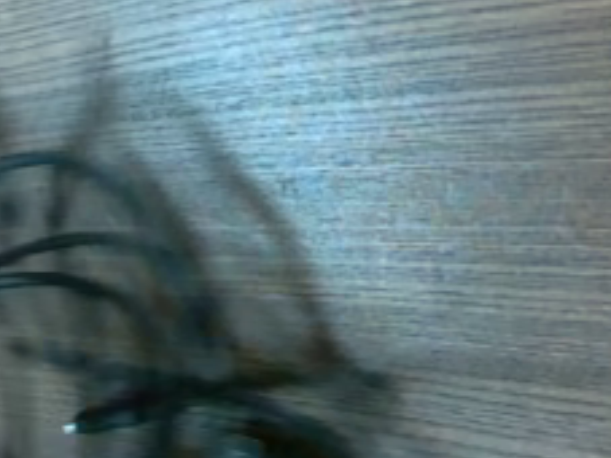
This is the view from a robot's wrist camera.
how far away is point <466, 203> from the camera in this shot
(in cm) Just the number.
20.3
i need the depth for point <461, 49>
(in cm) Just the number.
20.2
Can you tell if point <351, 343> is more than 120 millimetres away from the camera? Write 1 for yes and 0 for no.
1
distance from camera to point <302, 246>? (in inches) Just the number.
8.9
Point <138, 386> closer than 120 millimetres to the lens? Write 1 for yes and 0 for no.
0
